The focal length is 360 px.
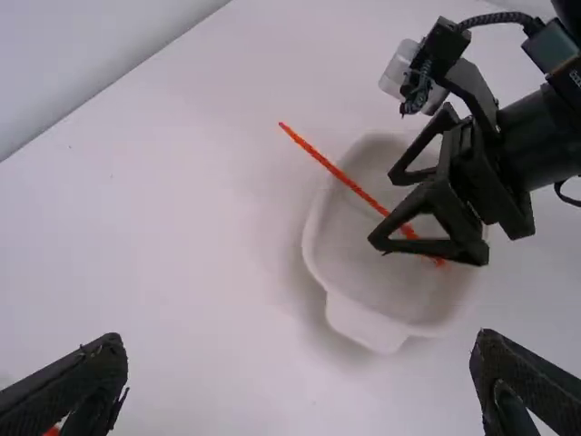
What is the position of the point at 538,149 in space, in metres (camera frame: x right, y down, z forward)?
(0.140, -0.042, 0.204)

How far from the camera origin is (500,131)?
0.717 ft

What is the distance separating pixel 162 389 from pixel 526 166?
0.28 metres

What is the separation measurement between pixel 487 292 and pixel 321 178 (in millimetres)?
190

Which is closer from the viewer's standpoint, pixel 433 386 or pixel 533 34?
pixel 533 34

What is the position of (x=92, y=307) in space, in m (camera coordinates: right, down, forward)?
(-0.154, 0.064, 0.263)

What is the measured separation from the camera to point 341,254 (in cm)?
31.9

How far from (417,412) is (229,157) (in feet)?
0.92

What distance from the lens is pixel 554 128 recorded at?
0.646 feet

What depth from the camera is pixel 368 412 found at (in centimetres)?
25.3

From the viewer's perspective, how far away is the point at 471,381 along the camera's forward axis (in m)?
0.28

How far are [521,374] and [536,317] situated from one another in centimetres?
29.9

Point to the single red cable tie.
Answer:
(345, 180)

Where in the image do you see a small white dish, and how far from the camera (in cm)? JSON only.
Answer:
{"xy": [363, 325], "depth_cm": 25.1}

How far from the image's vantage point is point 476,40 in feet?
1.91

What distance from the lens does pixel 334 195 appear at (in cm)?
34.4

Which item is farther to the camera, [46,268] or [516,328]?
[516,328]

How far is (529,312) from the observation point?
12.52 inches

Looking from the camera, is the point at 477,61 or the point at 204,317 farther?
the point at 477,61
